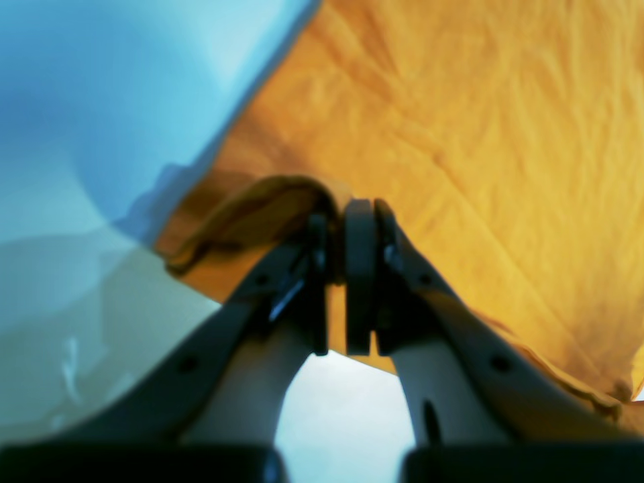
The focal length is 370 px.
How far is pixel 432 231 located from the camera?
0.630 ft

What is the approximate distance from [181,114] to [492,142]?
16.5 centimetres

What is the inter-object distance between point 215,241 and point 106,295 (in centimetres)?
4.3

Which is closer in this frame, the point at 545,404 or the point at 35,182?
the point at 545,404

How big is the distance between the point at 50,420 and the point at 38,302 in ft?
0.154

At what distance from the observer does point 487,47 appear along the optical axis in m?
0.190

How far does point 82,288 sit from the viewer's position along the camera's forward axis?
0.437 feet

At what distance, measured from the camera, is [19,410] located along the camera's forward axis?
136 mm

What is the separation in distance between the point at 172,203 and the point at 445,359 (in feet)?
0.364

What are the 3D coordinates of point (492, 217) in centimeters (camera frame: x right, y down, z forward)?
(10.3, -1.5, 21.3)

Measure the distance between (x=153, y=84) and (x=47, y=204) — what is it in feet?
0.170

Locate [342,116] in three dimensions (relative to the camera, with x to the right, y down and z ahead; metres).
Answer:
(0.009, -0.055, 0.162)

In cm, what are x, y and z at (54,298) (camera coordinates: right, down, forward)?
(-9.1, 2.0, 13.1)

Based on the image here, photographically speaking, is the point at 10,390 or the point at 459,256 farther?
the point at 459,256

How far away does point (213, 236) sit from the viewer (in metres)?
0.138

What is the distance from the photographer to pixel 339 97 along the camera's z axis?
0.521 feet

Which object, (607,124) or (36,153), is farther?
(607,124)

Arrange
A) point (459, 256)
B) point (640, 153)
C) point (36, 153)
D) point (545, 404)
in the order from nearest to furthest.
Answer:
point (545, 404) → point (36, 153) → point (459, 256) → point (640, 153)

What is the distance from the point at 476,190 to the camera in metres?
0.204

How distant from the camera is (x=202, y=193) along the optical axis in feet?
0.461

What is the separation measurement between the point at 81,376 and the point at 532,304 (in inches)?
10.73

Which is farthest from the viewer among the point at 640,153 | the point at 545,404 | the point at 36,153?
the point at 640,153

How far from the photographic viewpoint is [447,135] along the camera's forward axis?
0.621 ft
